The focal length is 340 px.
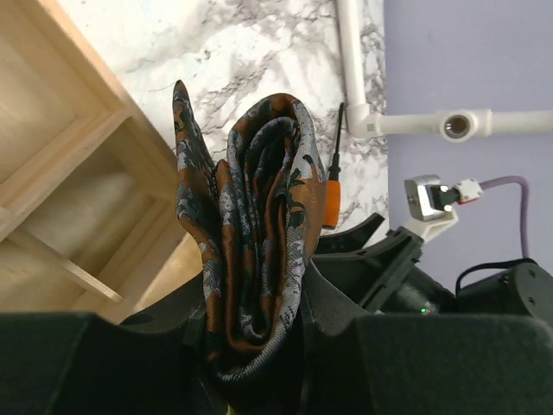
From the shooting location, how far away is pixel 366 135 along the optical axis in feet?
1.645

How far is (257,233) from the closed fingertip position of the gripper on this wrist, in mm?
38

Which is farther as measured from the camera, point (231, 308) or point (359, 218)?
point (359, 218)

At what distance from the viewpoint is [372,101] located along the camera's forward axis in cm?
59.3

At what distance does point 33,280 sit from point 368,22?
0.586 meters

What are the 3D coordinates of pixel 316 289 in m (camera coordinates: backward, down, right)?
(-0.096, 0.022, 0.011)

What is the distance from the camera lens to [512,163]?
0.589 m

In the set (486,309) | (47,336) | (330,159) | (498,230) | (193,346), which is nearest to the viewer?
(47,336)

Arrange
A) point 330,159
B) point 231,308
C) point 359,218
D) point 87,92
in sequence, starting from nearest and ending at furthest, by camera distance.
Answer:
point 231,308 < point 87,92 < point 330,159 < point 359,218

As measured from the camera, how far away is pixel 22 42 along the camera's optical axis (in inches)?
6.59

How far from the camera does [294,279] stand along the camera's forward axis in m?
0.096

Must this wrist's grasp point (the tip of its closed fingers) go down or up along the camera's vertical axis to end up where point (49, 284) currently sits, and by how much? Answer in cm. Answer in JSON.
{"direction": "down", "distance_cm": 2.4}

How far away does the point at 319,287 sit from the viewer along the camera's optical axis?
9.7cm

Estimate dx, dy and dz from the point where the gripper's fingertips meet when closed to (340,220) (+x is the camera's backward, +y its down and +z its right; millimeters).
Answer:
(-367, -5, 99)

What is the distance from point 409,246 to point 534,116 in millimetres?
261

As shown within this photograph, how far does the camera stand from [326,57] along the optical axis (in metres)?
0.447

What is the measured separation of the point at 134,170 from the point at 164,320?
184mm

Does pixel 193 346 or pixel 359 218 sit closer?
pixel 193 346

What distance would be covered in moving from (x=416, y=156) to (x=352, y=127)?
24.1 centimetres

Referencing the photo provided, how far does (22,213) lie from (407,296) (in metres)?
0.285

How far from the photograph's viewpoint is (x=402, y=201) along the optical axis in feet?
2.339

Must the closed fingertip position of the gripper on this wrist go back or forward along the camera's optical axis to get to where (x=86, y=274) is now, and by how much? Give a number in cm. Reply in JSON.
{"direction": "forward", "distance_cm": 5.5}

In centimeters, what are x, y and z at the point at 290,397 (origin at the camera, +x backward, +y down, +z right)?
(-9.3, 5.1, 0.3)

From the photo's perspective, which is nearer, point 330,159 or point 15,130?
point 15,130

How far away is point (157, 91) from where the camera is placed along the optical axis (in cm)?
24.6

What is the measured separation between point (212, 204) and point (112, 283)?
127 millimetres

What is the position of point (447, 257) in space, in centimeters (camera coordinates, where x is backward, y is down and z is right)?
(-70.3, 9.5, 35.0)
